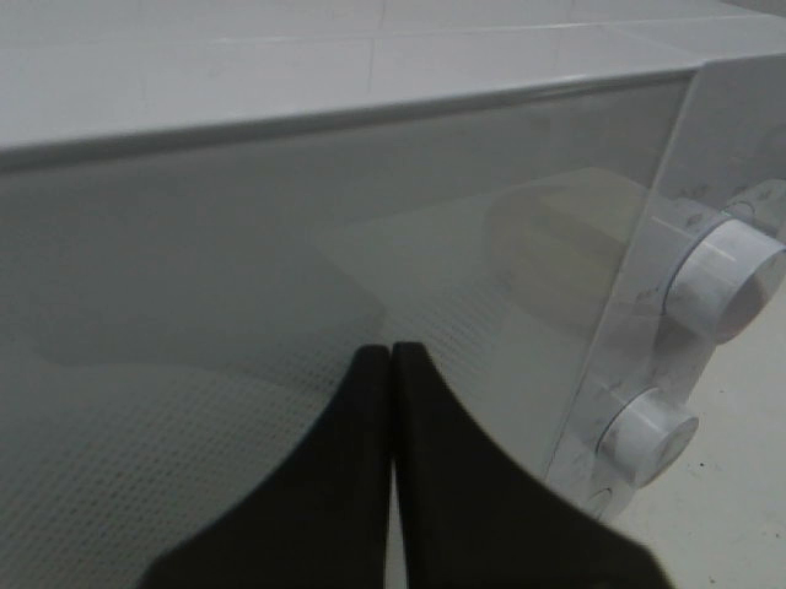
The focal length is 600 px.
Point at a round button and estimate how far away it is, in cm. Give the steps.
Position in the image: (651, 432)
Opposite edges: (615, 468), (678, 406)
Size in the image = sqrt((678 - 615)^2 + (468 - 406)^2) = 88 px
Actual size: about 3.0 cm
Depth = focal length * actual size / size in the image = 600 * 3.0 / 88 = 20.5 cm
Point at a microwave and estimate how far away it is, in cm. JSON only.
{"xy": [531, 193], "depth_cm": 12.5}
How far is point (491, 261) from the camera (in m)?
0.129
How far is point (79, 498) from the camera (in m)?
0.101
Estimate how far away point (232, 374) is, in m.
0.105
